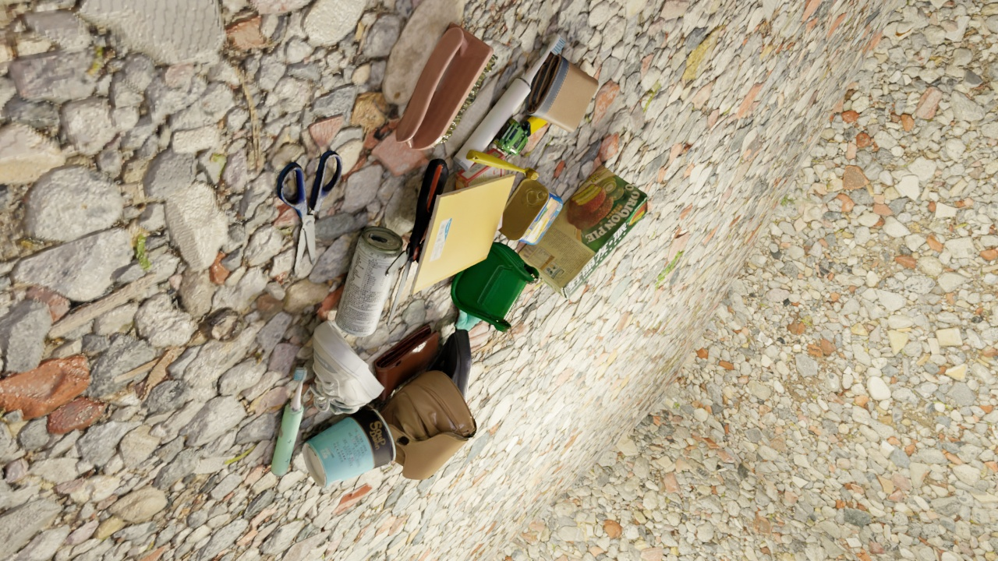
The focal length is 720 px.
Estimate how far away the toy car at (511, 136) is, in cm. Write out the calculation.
Edges: (524, 121), (503, 153)
Real span parallel to the image plane ≈ 5.4 cm
Span in pixels = sqrt((524 - 503)^2 + (153 - 121)^2) = 38 px
Distance from the camera = focal length * real span / span in pixels = 720 * 5.4 / 38 = 102.3 cm
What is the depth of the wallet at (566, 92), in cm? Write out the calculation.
Edges: (575, 65), (546, 121)
Real span parallel to the image plane ≈ 9.1 cm
Span in pixels = sqrt((575 - 546)^2 + (121 - 65)^2) = 63 px
Distance from the camera = focal length * real span / span in pixels = 720 * 9.1 / 63 = 104.0 cm
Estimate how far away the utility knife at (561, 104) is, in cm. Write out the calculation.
Edges: (582, 70), (548, 123)
Real span parallel to the image plane ≈ 9.3 cm
Span in pixels = sqrt((582 - 548)^2 + (123 - 70)^2) = 63 px
Distance from the camera = focal length * real span / span in pixels = 720 * 9.3 / 63 = 106.3 cm
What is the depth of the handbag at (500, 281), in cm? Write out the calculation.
Edges: (509, 247), (468, 319)
Real span parallel to the image plane ≈ 13.5 cm
Span in pixels = sqrt((509 - 468)^2 + (319 - 247)^2) = 83 px
Distance from the camera = focal length * real span / span in pixels = 720 * 13.5 / 83 = 117.1 cm
